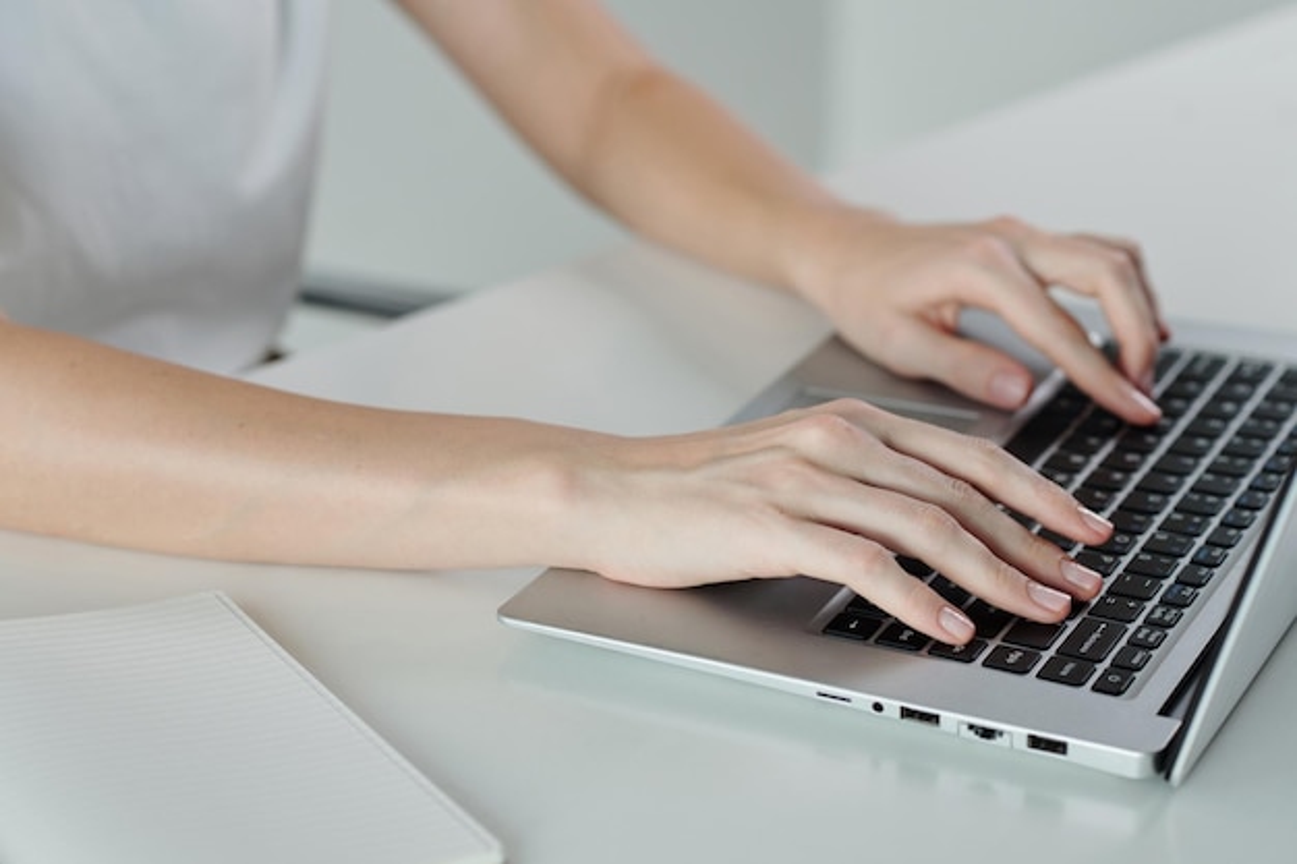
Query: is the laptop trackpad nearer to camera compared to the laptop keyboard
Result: No.
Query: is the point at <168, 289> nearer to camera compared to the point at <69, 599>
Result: No.
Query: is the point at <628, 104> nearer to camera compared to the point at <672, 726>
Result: No.
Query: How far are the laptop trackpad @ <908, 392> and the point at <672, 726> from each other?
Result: They're about 0.279 m apart.
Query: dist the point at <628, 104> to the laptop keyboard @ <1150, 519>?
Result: I'd say 0.447 m.
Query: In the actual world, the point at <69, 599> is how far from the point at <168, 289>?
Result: That's roughly 0.372 m.
